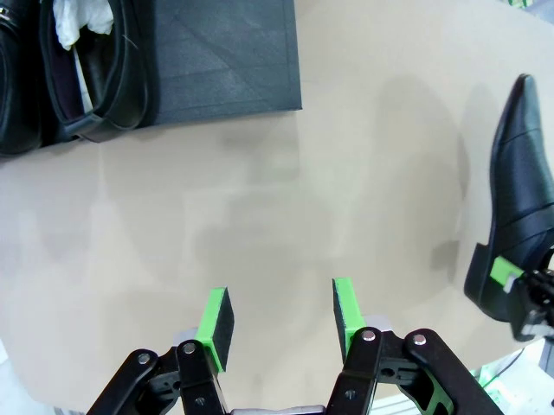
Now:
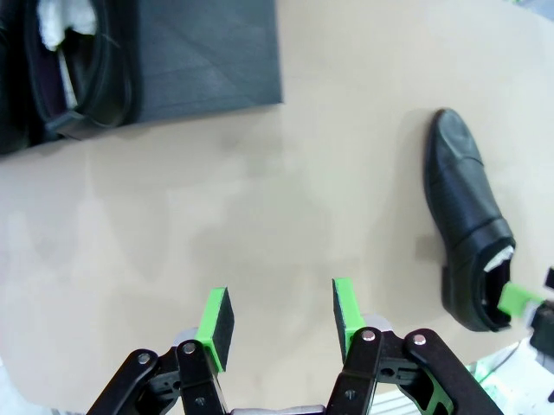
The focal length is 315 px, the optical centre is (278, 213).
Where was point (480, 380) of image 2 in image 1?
[484, 385]
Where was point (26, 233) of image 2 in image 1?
[35, 233]
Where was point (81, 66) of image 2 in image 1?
[96, 66]
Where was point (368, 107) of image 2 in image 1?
[382, 113]
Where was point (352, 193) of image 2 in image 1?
[366, 199]
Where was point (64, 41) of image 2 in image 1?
[79, 41]
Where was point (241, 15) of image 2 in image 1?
[259, 19]
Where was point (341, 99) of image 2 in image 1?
[356, 105]
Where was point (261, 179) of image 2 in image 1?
[276, 183]
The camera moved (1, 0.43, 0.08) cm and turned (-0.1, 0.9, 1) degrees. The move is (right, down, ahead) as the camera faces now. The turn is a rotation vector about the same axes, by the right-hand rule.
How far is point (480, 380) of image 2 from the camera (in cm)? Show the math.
Same point in image 1: (484, 385)
Lens distortion: too large to triangulate
Estimated depth ≈ 55.0 cm
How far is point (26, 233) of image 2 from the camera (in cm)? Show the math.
Same point in image 1: (35, 233)
Lens distortion: too large to triangulate
Estimated depth ≈ 31.3 cm
